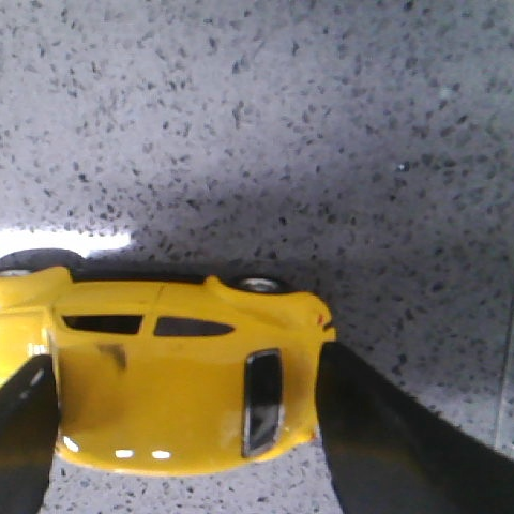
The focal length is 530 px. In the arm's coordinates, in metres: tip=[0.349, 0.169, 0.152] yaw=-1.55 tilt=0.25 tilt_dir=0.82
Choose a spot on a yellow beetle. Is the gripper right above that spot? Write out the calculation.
Yellow beetle: pixel (184, 374)
Spot straight below the gripper: (196, 389)
Gap right in the picture: about -0.002 m
Gap up in the picture: about 0.006 m
Picture right, in the arm's axes = (cos(yaw), sin(yaw)) = (cos(-1.55), sin(-1.55)) = (0.021, -1.000)
Picture up, in the arm's axes = (-sin(yaw), cos(yaw)) = (1.000, 0.021)
Move = gap right * picture right + gap up * picture up = -0.002 * (0.021, -1.000) + 0.006 * (1.000, 0.021) = (0.006, 0.002) m
New position = tip + move = (0.349, 0.169) + (0.006, 0.002) = (0.355, 0.171) m
Length of the move = sqrt(0.006^2 + 0.002^2) = 0.006 m
Lined up (within 0.02 m)? 0.006 < 0.02, so yes
